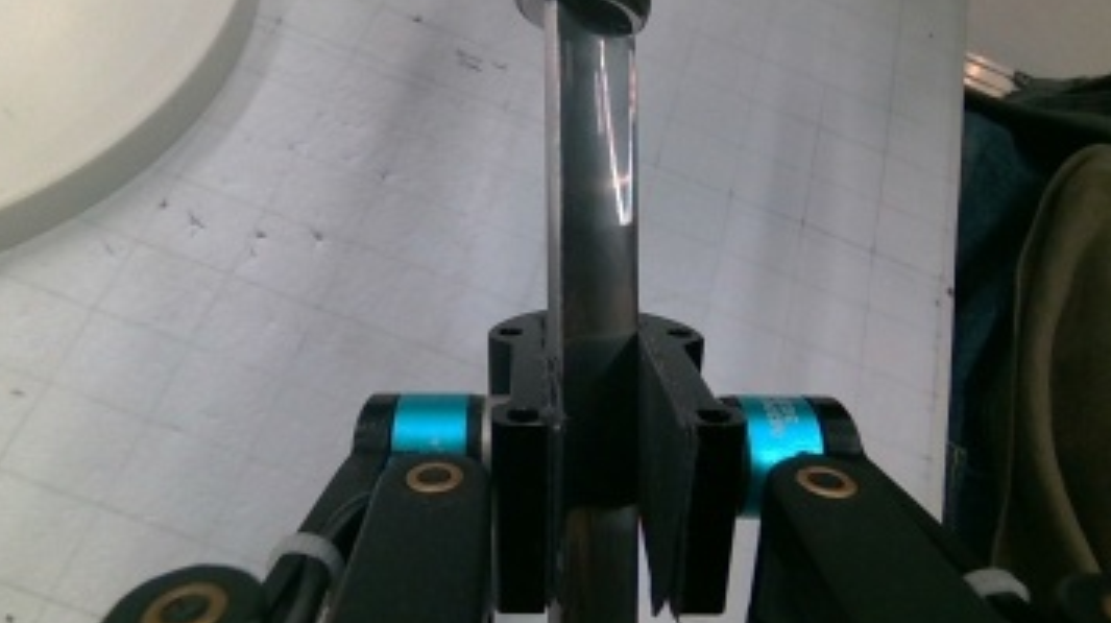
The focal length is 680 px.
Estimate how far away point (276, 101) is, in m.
0.187
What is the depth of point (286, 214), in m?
0.176
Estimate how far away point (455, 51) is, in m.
0.204
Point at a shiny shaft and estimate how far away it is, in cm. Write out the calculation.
Location: (589, 61)
Edge pixels: (548, 355), (633, 354)
Size in pixels = sqrt((633 - 548)^2 + (355 - 354)^2) = 85 px
Real size: about 1.2 cm
Distance = focal length * real size / size in pixels = 680 * 1.2 / 85 = 9.6 cm
